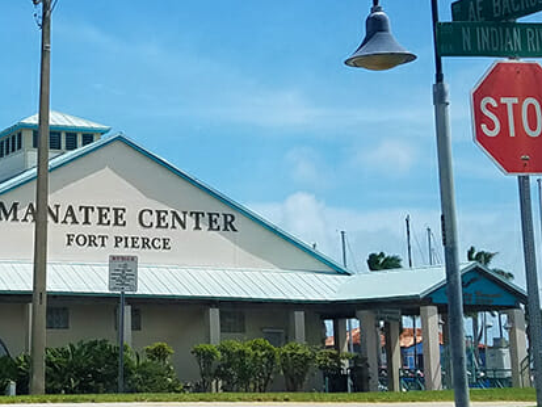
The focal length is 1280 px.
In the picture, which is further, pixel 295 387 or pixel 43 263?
pixel 295 387

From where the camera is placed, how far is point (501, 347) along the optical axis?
37600mm

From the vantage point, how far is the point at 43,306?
24.8m

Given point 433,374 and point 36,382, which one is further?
point 433,374

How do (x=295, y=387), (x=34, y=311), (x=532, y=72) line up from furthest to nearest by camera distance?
(x=295, y=387), (x=34, y=311), (x=532, y=72)

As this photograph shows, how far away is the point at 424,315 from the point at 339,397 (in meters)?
10.6

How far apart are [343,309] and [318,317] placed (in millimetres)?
2031

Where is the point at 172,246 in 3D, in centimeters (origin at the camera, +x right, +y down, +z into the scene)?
(-277, 121, 3640)

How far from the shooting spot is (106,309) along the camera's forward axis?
34.3 metres

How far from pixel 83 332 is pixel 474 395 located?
11.9 m

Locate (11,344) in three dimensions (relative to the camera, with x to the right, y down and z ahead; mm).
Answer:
(-6765, 3716, 33112)

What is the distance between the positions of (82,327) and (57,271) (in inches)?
72.4

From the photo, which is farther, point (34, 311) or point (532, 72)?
point (34, 311)

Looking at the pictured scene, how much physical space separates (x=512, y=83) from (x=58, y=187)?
26944 millimetres

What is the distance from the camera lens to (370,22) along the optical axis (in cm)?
1095

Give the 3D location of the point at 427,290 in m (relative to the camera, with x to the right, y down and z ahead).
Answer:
(3.92, 2.23, 33.94)

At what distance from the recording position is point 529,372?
36521 millimetres

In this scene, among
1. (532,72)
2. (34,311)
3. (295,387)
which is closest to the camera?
(532,72)

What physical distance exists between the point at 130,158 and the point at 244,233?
412cm

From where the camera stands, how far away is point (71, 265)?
3410 centimetres

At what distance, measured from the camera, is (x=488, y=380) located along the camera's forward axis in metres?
38.2

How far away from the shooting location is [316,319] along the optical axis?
126ft

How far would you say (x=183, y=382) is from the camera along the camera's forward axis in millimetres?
33397
